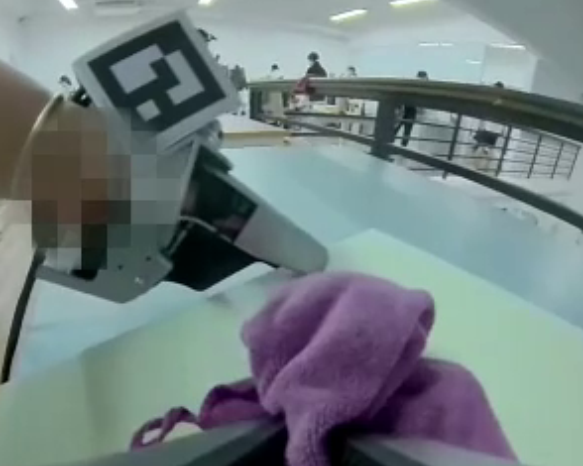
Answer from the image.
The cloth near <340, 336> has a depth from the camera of 3.9 inches.
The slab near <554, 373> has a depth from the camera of 5.1 inches.
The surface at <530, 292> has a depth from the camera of 11.8 inches.
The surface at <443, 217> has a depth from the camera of 19.9 inches.
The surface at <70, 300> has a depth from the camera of 9.0 inches.
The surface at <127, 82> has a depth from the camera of 5.1 inches.
